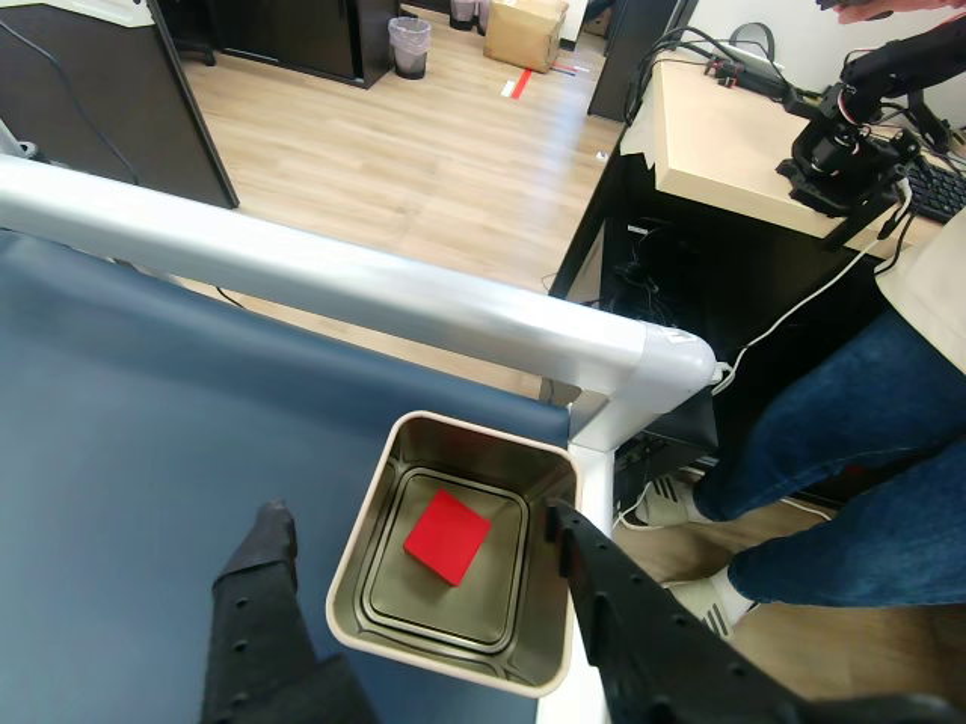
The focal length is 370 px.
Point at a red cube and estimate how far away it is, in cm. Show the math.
Location: (449, 534)
Endpoints: (420, 519), (474, 555)
Apparent size = sqrt((474 - 420)^2 + (555 - 519)^2) = 65 px
Physical size ≈ 3.2 cm
Distance from the camera = focal length * physical size / apparent size = 370 * 3.2 / 65 = 18.2 cm
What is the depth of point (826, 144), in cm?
39.5
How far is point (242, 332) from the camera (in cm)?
25.3
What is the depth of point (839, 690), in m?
0.684
